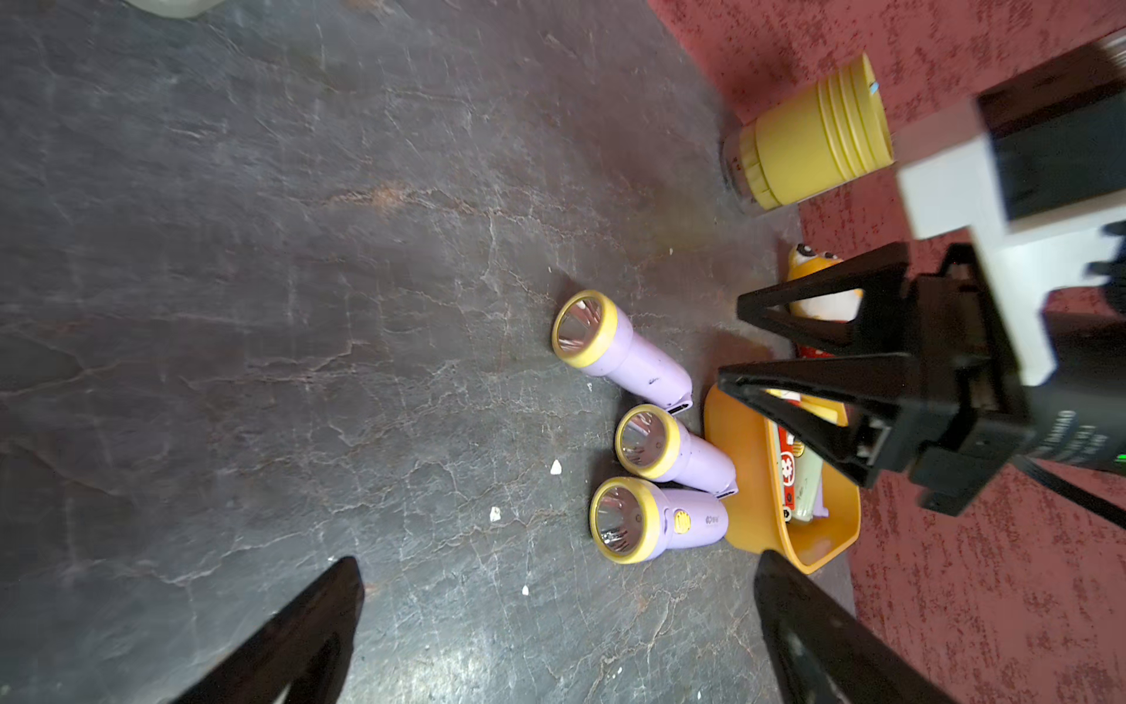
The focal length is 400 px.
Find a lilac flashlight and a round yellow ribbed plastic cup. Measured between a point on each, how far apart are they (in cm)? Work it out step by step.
Lilac flashlight: at (596, 341), depth ≈ 22.7 cm
Round yellow ribbed plastic cup: at (818, 140), depth ≈ 43.4 cm
Offset in the image plane ≈ 33.8 cm
Depth offset = 43.4 - 22.7 = 20.7 cm
Total distance = √(offset in the image plane² + depth offset²) = √(33.8² + 20.7²) = 39.6 cm
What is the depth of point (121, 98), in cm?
13.7
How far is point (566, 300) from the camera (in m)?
0.273
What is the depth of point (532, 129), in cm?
27.9
